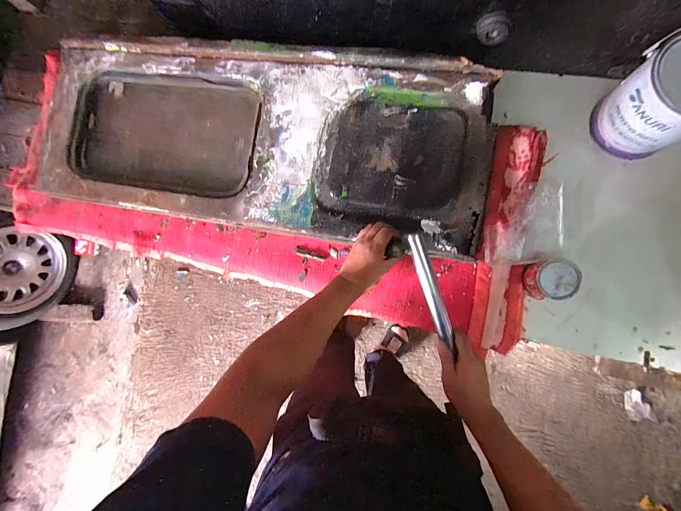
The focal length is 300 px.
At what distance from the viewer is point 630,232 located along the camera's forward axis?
0.593m

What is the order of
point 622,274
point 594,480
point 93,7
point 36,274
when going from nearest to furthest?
point 622,274 < point 93,7 < point 594,480 < point 36,274

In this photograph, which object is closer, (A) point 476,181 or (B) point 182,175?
(A) point 476,181

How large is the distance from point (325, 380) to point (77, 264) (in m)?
1.469

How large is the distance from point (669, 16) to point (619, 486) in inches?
61.32

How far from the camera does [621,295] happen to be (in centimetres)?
58.1

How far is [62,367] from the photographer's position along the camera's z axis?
1.576 m

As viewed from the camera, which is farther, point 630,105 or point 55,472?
point 55,472

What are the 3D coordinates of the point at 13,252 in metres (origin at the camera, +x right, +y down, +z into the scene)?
(-1.463, -0.013, 1.342)

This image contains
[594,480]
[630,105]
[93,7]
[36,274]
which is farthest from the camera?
[36,274]

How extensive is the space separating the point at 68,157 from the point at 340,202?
652mm

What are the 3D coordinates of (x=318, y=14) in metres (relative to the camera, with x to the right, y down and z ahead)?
(-0.043, -0.464, 0.578)

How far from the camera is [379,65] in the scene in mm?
597

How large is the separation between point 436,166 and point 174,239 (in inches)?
24.12

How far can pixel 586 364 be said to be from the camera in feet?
3.744

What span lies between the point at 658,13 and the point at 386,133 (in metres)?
0.460

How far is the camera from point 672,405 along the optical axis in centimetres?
109.1

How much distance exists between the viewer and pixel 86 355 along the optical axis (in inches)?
61.78

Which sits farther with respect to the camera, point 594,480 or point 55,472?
point 55,472

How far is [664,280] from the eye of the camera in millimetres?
571

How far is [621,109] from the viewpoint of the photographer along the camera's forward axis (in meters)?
0.535

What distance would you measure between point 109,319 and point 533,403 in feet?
6.636

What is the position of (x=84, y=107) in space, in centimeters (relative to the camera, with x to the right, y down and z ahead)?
(-60.1, -34.6, 70.3)
